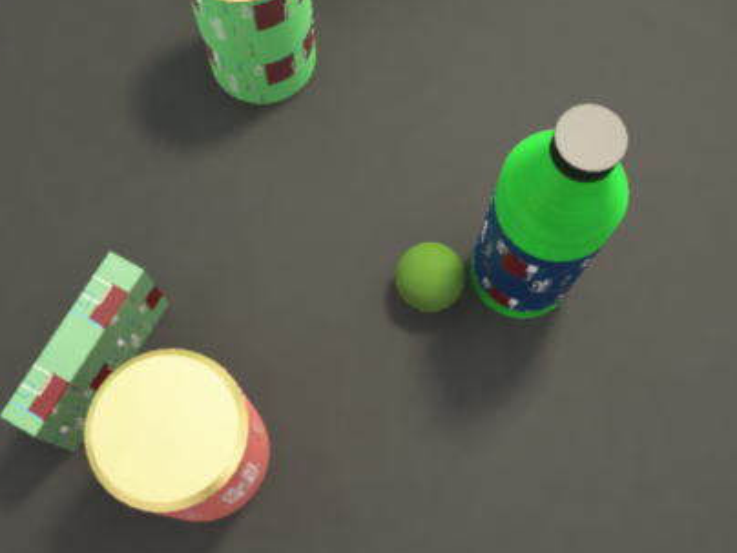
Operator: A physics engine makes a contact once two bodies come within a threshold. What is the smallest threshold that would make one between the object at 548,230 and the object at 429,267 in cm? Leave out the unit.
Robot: 0.7
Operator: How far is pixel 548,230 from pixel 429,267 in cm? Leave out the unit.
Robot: 10.9
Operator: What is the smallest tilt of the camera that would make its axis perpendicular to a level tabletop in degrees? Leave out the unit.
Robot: 17
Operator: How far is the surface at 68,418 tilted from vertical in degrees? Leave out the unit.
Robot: 0
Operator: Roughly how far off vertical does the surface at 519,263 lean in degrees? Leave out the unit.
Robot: 0
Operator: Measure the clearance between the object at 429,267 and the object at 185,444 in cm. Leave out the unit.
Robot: 10.4
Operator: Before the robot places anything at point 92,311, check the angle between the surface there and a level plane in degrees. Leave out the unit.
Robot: 0
